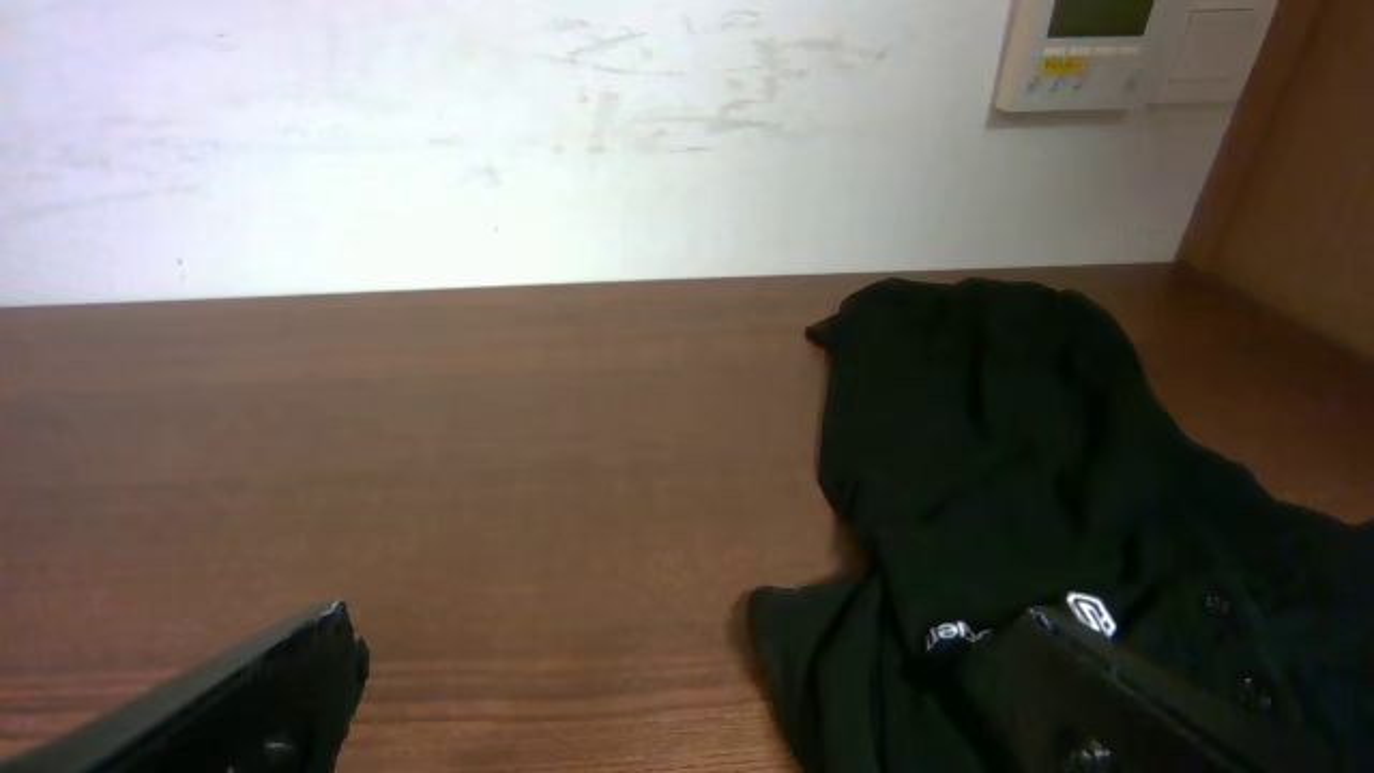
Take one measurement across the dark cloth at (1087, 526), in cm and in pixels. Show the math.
Actual size ≈ 23.0 cm
Edges: (844, 526), (1342, 526)
Size in pixels = 1342 - 844 = 498 px
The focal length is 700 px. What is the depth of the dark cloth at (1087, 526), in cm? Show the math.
Distance from the camera = focal length × actual size / size in pixels = 700 × 23.0 / 498 = 32.3 cm
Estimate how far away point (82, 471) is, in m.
0.394
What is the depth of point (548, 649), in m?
0.292
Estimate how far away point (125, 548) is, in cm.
34.3
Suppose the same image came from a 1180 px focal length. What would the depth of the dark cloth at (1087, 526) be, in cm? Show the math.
Distance from the camera = focal length × actual size / size in pixels = 1180 × 23.0 / 498 = 54.5 cm
